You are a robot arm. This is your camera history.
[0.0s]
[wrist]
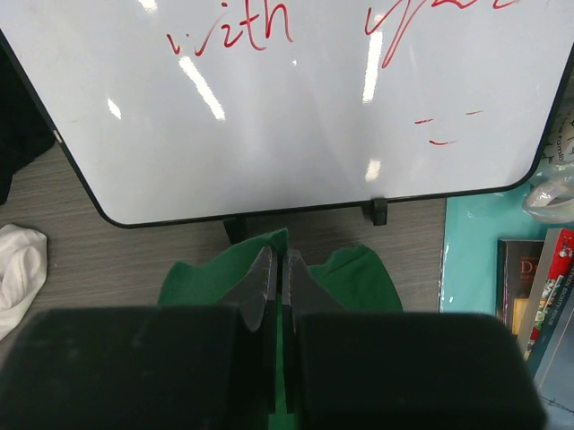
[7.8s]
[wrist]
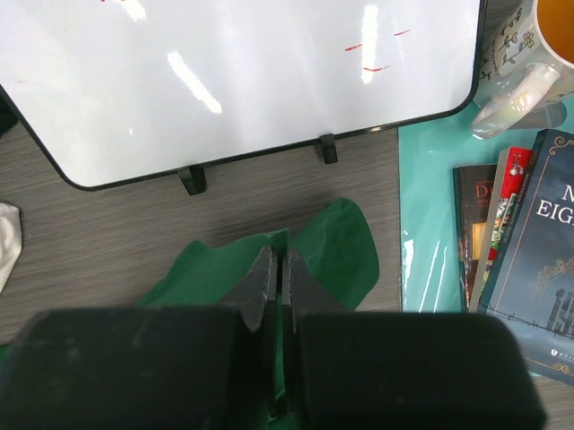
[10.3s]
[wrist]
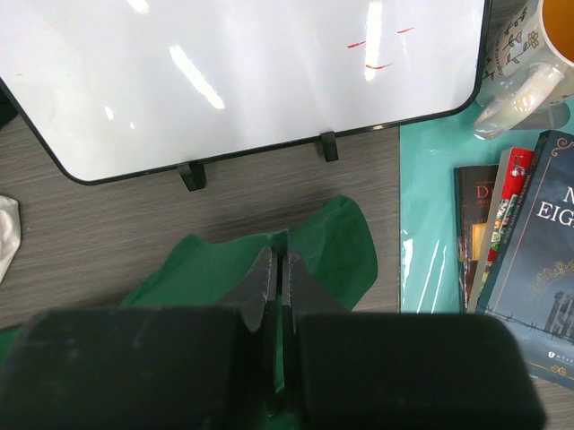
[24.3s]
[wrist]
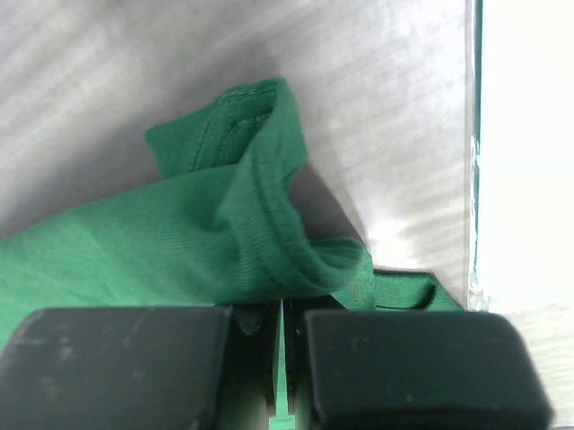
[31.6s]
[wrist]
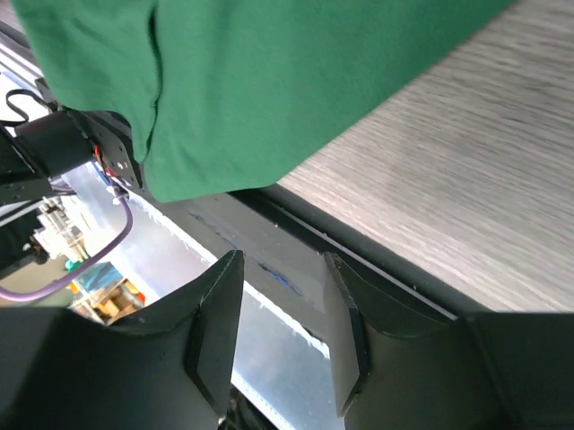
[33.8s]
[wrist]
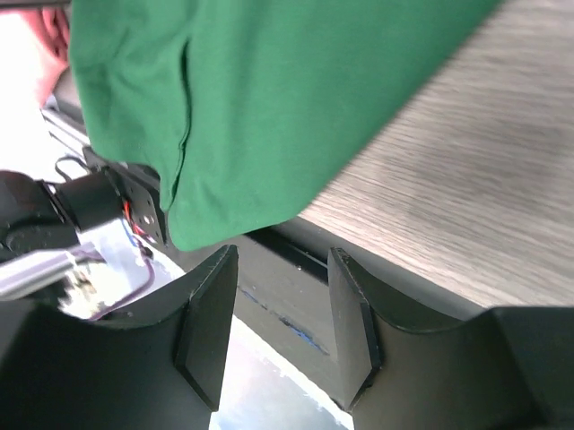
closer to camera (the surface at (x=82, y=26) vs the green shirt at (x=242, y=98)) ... the green shirt at (x=242, y=98)
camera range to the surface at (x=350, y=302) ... 10 cm
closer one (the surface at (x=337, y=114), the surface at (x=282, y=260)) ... the surface at (x=337, y=114)
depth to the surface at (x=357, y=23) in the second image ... 28 cm
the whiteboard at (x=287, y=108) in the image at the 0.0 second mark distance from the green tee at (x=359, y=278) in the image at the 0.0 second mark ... 16 cm
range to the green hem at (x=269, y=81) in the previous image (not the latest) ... 17 cm
